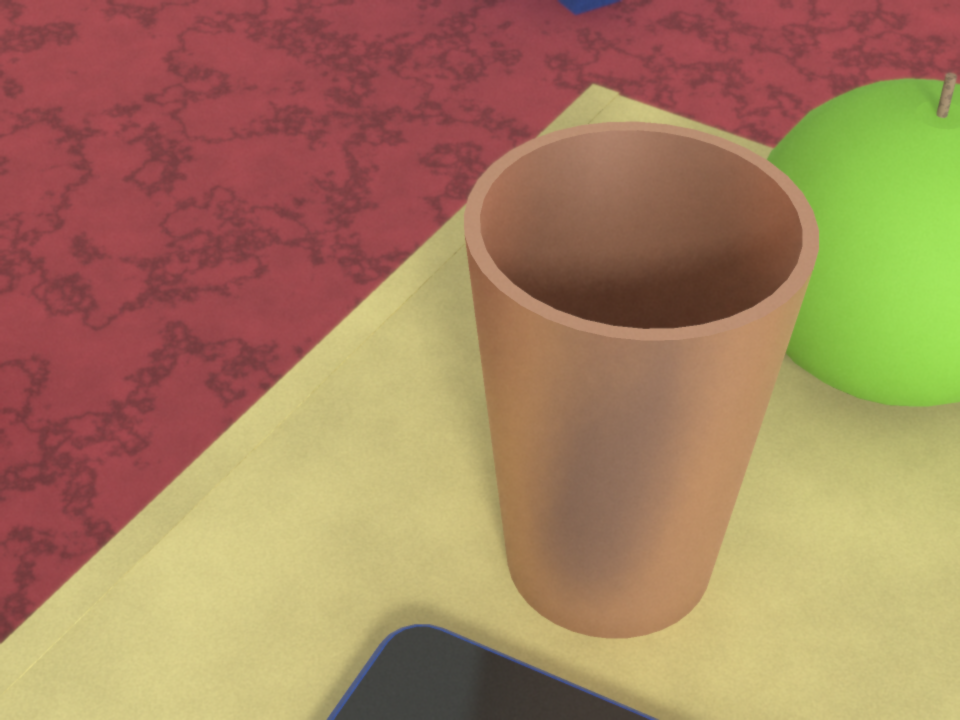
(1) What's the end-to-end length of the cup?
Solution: 4 inches
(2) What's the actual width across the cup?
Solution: 2 inches
